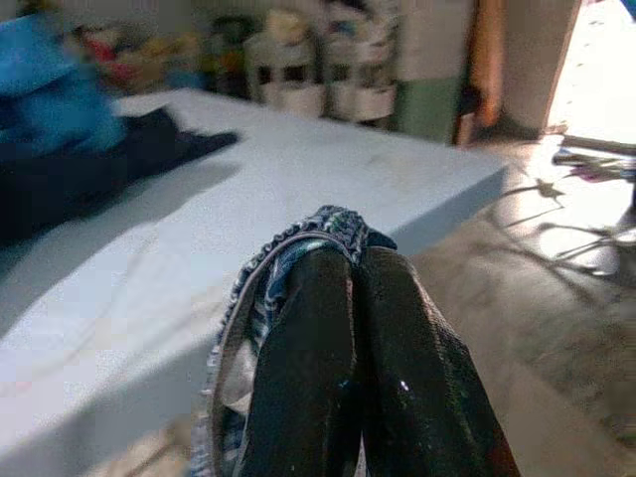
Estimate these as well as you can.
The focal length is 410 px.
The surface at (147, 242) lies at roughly 36.5 centimeters from the camera.
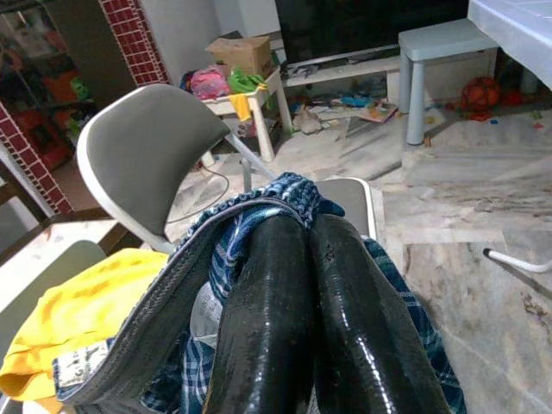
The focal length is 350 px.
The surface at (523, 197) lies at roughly 125.6 centimeters from the camera.
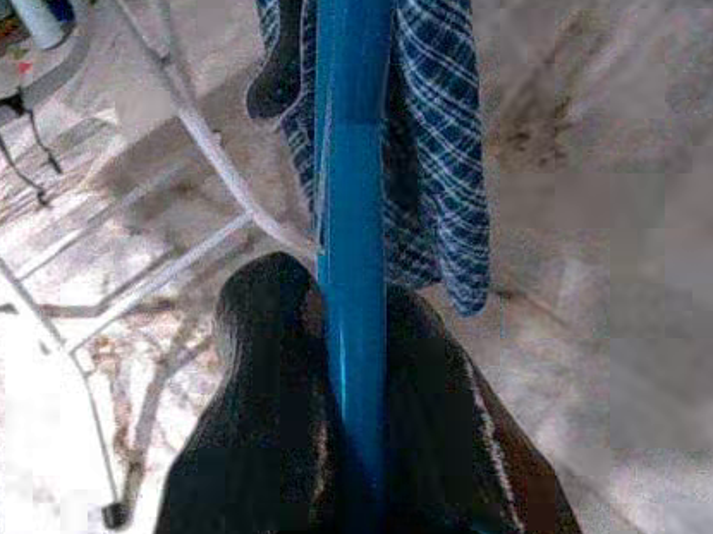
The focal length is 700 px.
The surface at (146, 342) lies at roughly 104.9 centimeters from the camera.
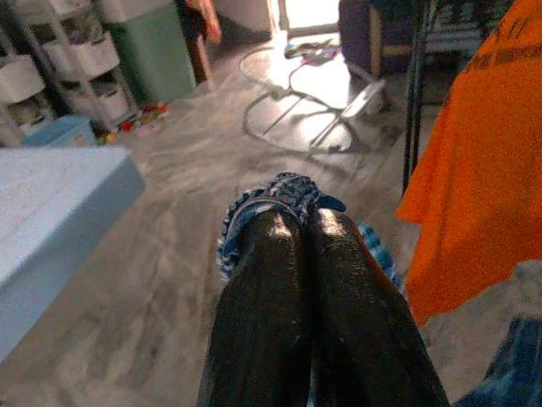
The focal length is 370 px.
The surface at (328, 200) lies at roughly 9.9 centimeters from the camera.
